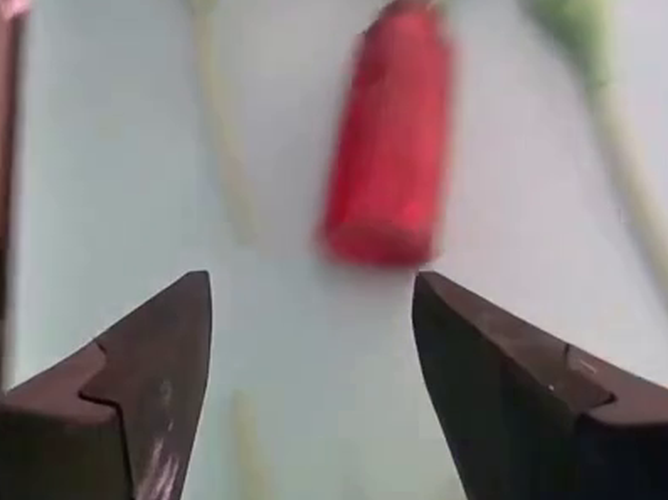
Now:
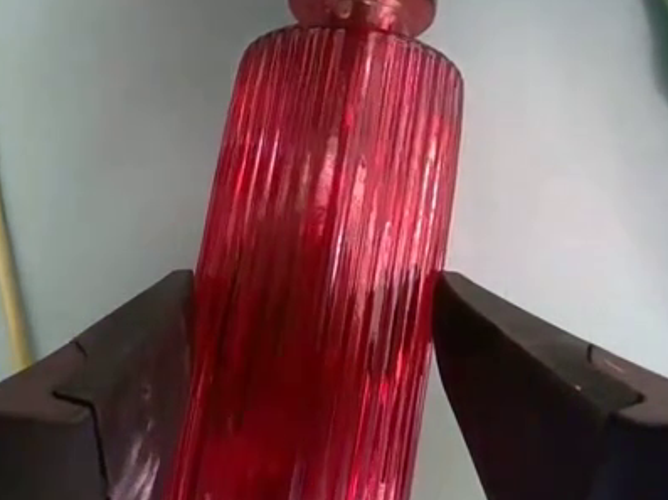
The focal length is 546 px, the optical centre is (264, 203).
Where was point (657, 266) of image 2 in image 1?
[535, 92]
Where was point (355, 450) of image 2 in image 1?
[385, 105]
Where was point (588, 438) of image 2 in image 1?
on the gripper
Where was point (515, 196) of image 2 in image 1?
[467, 75]
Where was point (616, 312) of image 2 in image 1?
[519, 112]
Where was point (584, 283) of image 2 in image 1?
[502, 104]
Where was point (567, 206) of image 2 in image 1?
[492, 76]
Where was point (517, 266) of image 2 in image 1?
[470, 102]
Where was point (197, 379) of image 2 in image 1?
moved
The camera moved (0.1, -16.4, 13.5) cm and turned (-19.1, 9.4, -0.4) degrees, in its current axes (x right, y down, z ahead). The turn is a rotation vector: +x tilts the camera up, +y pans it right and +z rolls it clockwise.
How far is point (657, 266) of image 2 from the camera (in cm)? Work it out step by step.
Match in image 1: (535, 92)
Lens distortion: small
Without the rotation = (535, 92) rotated by (19.1, -9.4, 0.4) degrees = (459, -102)
Disparity in y = -102 - 266 = -368 px
Pixels from centre = -102 - 203 = -305 px
Depth = (focal length * move down - pixels from centre * move ahead) / disparity = (546 * (-16.4) - (-305) * 13.5) / (-368) = (-8954.4 - (-4117.5)) / (-368) = -4836.9 / (-368) = 13.1 cm
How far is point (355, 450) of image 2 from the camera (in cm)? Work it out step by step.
Match in image 1: (385, 105)
Lens distortion: small
Without the rotation = (385, 105) rotated by (19.1, -9.4, 0.4) degrees = (303, -98)
Disparity in y = -98 - 450 = -548 px
Pixels from centre = -98 - 203 = -301 px
Depth = (focal length * move down - pixels from centre * move ahead) / disparity = (546 * (-16.4) - (-301) * 13.5) / (-548) = (-8954.4 - (-4063.5)) / (-548) = -4890.9 / (-548) = 8.9 cm
